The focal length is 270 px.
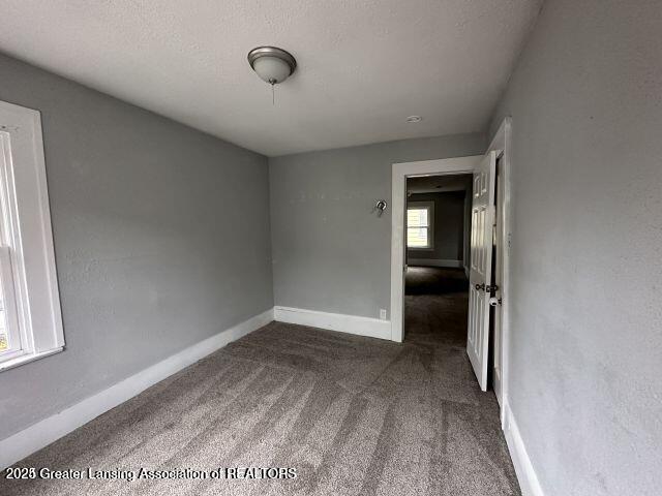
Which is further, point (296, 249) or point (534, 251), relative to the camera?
point (296, 249)

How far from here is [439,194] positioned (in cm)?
840

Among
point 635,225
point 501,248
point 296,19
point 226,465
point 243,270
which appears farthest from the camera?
point 243,270

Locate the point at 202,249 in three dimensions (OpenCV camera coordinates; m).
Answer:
(-1.30, 0.02, 2.75)

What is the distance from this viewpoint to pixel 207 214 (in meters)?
2.79

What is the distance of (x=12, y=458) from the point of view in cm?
156

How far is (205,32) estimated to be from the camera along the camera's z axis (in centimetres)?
133

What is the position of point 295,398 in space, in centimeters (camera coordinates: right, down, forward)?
(-28, 118, 213)

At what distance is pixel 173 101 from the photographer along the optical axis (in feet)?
6.81

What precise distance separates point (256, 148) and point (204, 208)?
1.04 metres

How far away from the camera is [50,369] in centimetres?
171

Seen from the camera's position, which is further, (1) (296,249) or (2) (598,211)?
(1) (296,249)

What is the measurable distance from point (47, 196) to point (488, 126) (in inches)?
134

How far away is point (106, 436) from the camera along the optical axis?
1.75m

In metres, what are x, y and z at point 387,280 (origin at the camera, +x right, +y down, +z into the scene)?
(0.66, 0.38, 3.20)

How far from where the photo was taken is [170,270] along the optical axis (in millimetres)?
2449

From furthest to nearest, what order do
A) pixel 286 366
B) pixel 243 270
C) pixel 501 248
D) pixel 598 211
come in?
1. pixel 243 270
2. pixel 286 366
3. pixel 501 248
4. pixel 598 211

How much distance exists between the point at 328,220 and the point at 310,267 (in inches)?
26.2

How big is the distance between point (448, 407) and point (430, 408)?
0.13m

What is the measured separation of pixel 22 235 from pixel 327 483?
220 cm

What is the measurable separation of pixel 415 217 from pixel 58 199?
8.42 m

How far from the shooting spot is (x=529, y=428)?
4.47 feet

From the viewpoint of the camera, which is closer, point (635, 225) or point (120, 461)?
point (635, 225)
